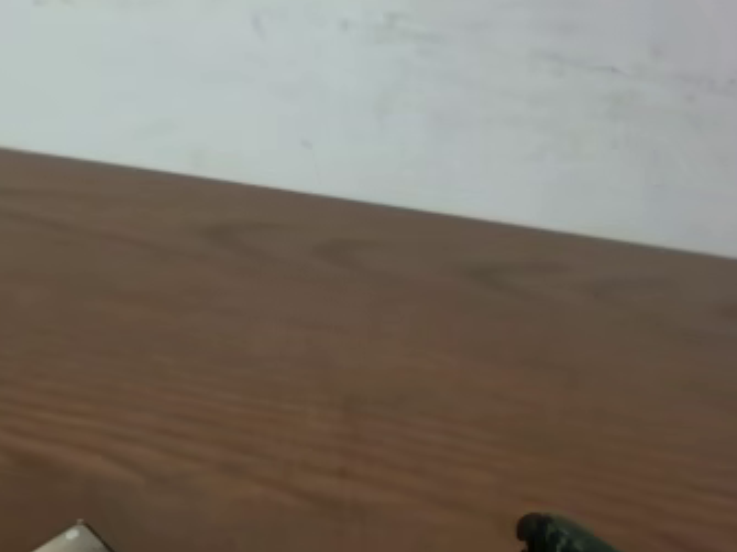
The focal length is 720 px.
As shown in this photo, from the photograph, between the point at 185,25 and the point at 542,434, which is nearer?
the point at 542,434

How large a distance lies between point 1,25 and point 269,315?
328mm

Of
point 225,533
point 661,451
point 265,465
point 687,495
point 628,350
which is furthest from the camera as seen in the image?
point 628,350

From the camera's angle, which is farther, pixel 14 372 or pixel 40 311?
pixel 40 311

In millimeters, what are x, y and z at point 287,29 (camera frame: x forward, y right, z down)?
(554, -65, -190)

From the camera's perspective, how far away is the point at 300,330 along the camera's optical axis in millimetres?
435

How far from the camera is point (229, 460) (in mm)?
328

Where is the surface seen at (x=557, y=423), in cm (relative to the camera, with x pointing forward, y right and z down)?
(41.6, 10.2, 8.2)

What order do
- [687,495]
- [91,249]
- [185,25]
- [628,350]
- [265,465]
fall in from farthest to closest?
[185,25] → [628,350] → [91,249] → [687,495] → [265,465]

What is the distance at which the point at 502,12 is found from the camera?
567 mm

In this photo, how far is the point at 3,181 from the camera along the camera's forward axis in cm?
52.0

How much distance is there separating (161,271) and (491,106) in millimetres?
303

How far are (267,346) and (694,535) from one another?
23.3 centimetres

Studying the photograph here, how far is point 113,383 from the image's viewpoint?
0.35 metres

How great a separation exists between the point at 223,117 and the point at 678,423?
0.39m

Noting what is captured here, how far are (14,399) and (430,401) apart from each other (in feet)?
0.72

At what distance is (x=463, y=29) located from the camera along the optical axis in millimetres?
570

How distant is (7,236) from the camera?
1.489 ft

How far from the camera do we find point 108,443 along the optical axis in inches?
12.45

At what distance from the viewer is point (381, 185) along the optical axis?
0.63m

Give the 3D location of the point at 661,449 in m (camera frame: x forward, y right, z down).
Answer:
(0.417, 0.156, 0.095)

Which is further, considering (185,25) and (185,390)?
(185,25)

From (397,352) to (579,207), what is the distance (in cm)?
28.9
